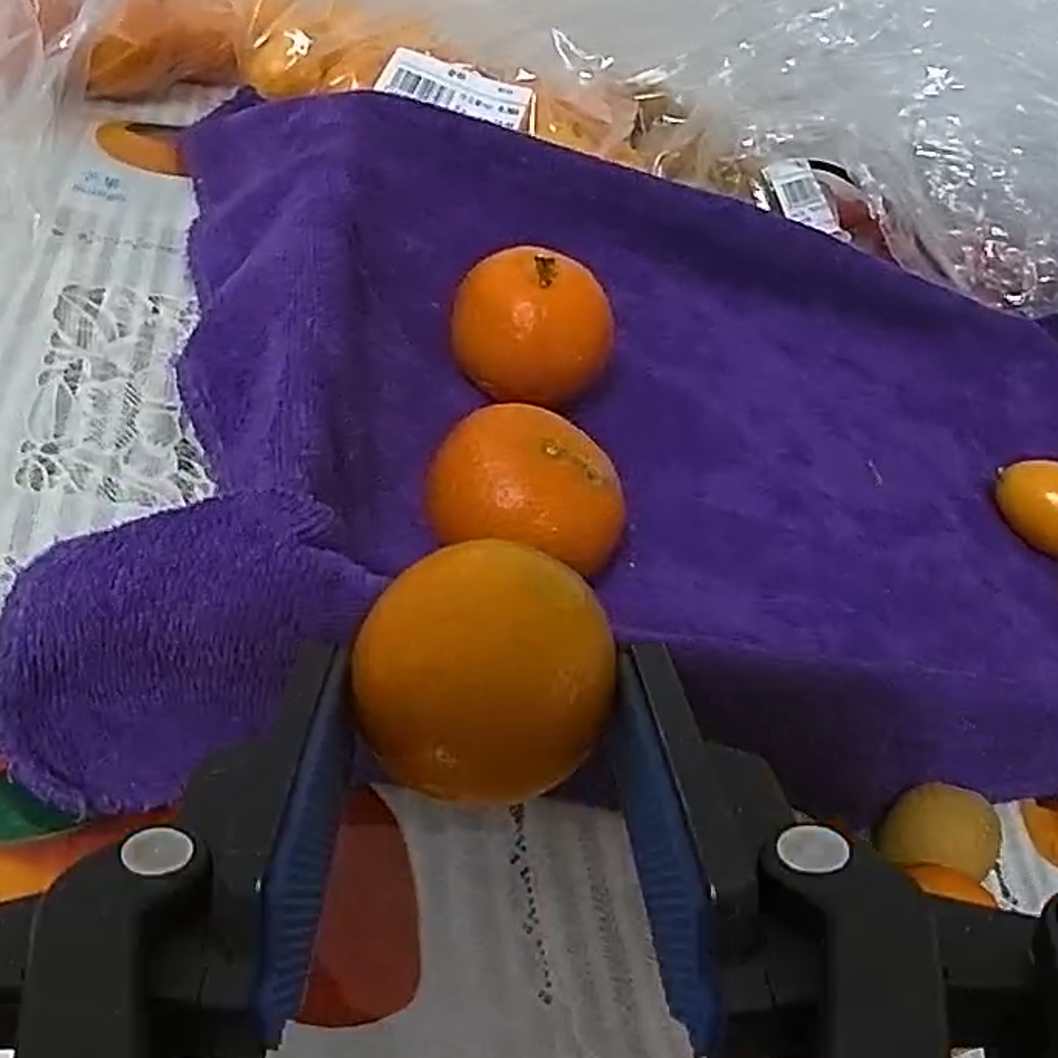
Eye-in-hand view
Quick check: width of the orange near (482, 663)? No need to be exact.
I'd put it at 3 centimeters.

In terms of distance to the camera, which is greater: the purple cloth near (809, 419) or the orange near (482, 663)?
I'd go with the purple cloth.

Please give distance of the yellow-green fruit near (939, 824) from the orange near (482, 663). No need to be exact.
Roughly 12 centimeters.

